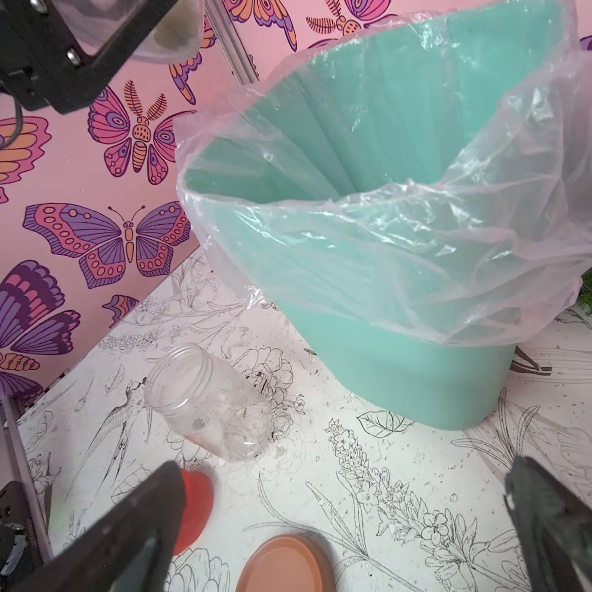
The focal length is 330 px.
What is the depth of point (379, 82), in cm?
30.0
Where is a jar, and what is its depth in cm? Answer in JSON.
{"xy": [210, 405], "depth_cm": 30.1}
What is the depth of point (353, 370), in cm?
30.1
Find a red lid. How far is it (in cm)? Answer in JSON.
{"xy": [197, 484], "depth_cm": 34.7}
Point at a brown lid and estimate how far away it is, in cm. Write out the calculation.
Location: (289, 566)
Edge pixels: (246, 563), (329, 563)
Size in pixels = 329 - 246 = 83 px
Real size ≈ 7.2 cm
Depth = focal length * real size / size in pixels = 330 * 7.2 / 83 = 28.6 cm
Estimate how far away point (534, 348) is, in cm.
33.7
